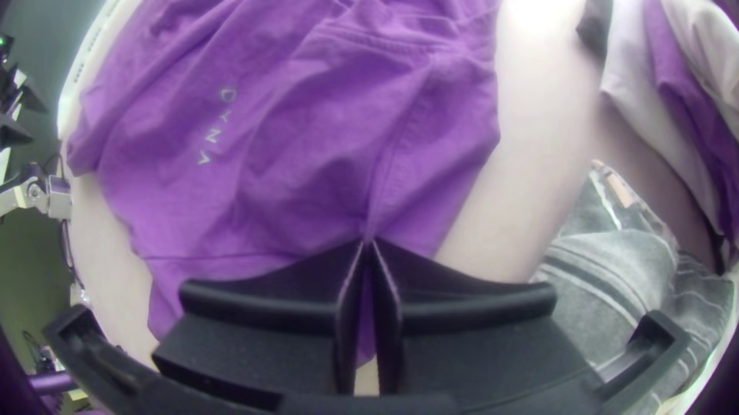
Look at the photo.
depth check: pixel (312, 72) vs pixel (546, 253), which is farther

Pixel (312, 72).

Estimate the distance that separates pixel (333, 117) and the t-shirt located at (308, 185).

33 mm.

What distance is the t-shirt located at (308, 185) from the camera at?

115 mm.

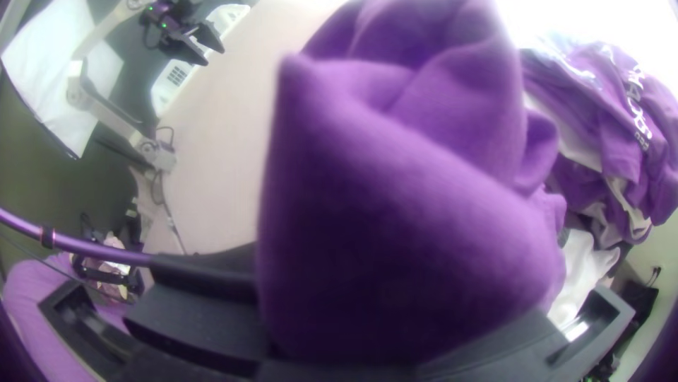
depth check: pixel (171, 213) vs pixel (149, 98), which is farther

Pixel (149, 98).

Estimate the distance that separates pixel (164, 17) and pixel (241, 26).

446 mm.

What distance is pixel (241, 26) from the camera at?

715 mm.

